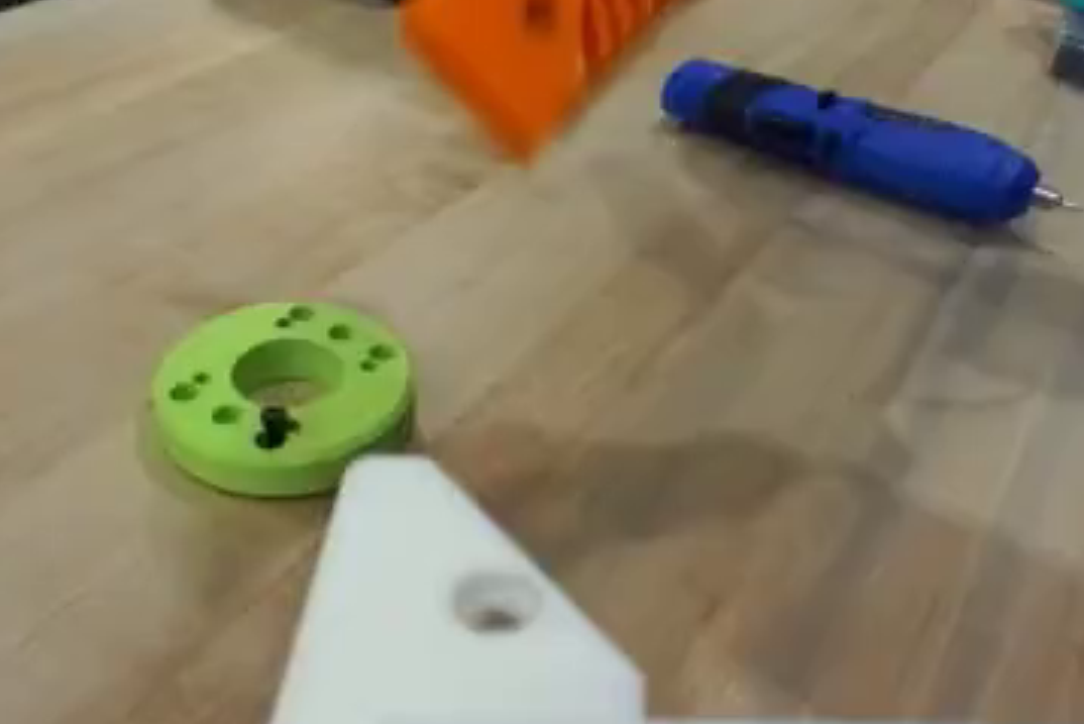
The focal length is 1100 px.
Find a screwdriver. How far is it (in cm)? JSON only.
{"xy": [912, 159], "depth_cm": 56.4}
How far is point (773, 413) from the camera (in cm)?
43.9
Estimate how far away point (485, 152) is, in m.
0.574
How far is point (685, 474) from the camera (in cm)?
40.6
